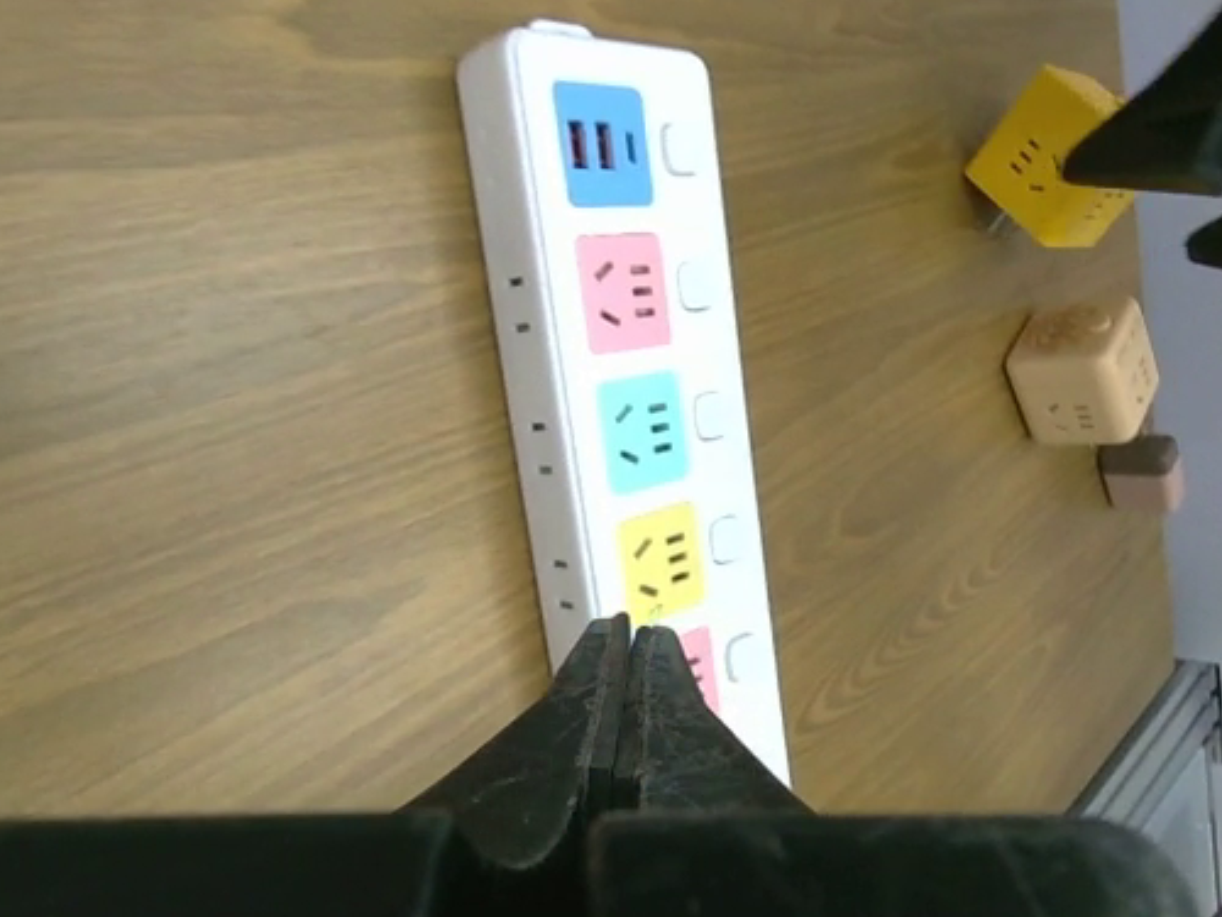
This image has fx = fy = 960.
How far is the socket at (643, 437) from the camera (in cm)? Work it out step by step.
Physical span ≈ 3.3 cm
Edges: (635, 378), (651, 487)
Apparent span = sqrt((651 - 635)^2 + (487 - 378)^2) = 110 px
Depth = focal length * physical span / apparent span = 960 * 3.3 / 110 = 28.8 cm
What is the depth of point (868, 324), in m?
0.423
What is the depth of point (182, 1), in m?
0.224
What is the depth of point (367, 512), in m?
0.263
